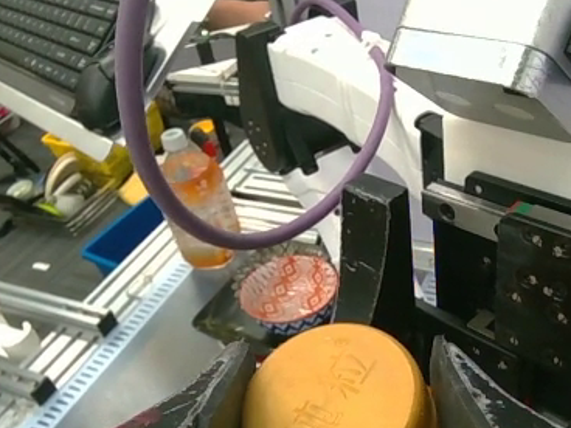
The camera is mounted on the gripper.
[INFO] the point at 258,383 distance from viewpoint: 131 millimetres
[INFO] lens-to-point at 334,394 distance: 122 millimetres
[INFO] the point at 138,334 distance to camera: 839 millimetres
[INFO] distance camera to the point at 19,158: 2987 millimetres
